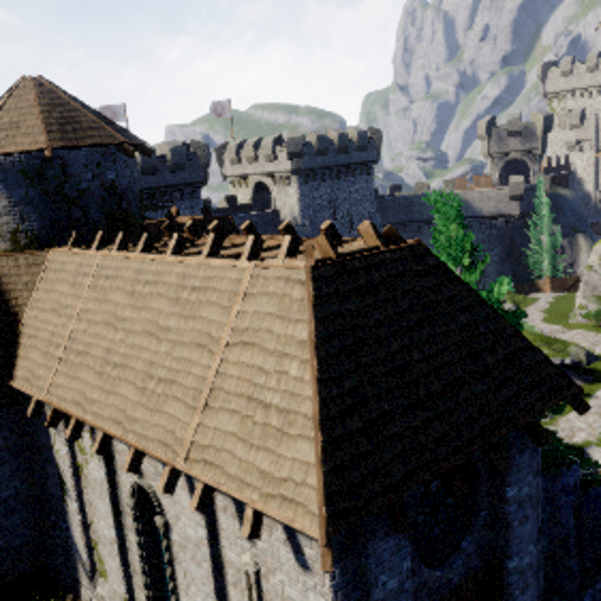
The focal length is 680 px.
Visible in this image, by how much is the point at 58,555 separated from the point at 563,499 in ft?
43.5

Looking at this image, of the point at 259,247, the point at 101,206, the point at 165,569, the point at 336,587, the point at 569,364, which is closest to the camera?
the point at 336,587

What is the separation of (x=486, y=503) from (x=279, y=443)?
4.84m

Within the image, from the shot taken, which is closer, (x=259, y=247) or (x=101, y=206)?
(x=259, y=247)

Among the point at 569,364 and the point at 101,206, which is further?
the point at 569,364

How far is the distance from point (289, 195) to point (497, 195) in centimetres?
2148

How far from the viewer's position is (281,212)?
61.6m

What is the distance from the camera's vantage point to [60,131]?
759 inches

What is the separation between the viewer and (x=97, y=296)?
1597cm

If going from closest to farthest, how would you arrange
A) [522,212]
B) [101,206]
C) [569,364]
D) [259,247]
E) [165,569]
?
1. [259,247]
2. [165,569]
3. [101,206]
4. [569,364]
5. [522,212]

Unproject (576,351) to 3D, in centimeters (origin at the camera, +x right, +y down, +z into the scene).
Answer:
(1457, 283, 3747)

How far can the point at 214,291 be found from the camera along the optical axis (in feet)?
42.1

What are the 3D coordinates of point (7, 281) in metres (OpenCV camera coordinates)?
(-8.31, -0.51, 18.82)

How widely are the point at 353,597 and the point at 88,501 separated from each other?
8.79m

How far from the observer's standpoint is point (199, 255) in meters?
15.2

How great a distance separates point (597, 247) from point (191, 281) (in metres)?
41.8

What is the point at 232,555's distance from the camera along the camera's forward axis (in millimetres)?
12011

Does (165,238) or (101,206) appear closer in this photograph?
(165,238)

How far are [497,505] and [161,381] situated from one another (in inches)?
268

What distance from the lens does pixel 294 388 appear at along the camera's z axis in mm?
10480

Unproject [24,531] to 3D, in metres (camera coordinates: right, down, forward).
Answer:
(-7.97, 6.66, 18.96)

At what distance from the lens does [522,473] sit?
13.1 metres

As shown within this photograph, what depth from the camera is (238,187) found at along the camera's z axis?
65.1m
